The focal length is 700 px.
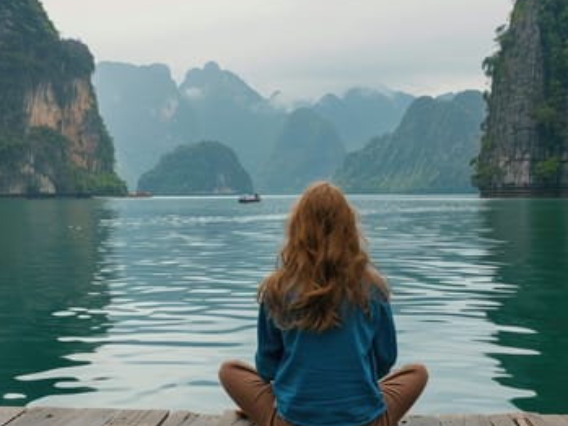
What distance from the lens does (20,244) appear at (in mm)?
30621

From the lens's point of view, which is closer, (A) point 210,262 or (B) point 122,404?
(B) point 122,404

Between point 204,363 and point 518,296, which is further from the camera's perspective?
point 518,296

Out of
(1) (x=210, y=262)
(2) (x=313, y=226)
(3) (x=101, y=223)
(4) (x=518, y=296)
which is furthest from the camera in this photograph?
(3) (x=101, y=223)

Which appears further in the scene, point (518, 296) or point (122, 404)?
point (518, 296)

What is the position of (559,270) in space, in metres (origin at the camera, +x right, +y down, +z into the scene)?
(7.78, 1.63, 19.37)

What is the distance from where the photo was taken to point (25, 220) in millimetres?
54233

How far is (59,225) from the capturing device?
47326 mm

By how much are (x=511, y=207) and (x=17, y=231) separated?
51.7 metres

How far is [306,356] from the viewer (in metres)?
4.11

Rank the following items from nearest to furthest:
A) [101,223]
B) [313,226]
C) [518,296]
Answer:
[313,226] < [518,296] < [101,223]

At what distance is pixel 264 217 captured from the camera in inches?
2558

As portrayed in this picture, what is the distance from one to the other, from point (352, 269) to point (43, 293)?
14.3 metres

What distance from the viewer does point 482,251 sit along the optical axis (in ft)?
84.7

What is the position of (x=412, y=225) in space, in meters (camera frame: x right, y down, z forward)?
(8.49, 0.81, 45.79)

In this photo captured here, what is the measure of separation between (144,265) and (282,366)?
1936 cm

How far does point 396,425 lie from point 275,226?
42.6 metres

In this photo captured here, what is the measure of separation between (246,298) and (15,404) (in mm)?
7992

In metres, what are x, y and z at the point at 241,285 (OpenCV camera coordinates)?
(-1.09, 1.88, 18.13)

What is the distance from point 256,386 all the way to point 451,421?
4.63 feet

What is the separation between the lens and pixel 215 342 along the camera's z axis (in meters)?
11.2

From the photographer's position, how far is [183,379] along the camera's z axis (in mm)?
9164

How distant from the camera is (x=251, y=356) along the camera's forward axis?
10.3 meters
